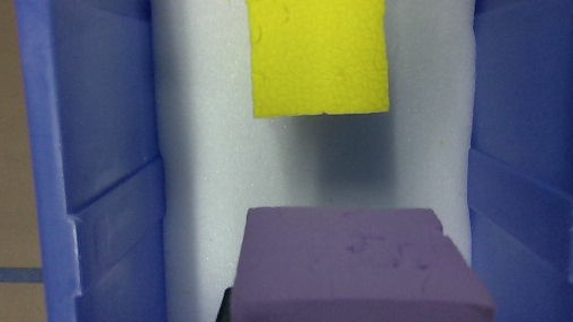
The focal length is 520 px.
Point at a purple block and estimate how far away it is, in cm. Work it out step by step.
Location: (361, 307)
Edge pixels: (231, 302), (491, 302)
Size in pixels = 491 - 231 = 260 px
Real size ≈ 6.1 cm
Depth = focal length * real size / size in pixels = 520 * 6.1 / 260 = 12.2 cm
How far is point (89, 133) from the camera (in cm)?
19.9
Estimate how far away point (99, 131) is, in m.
0.209
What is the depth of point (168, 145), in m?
0.281
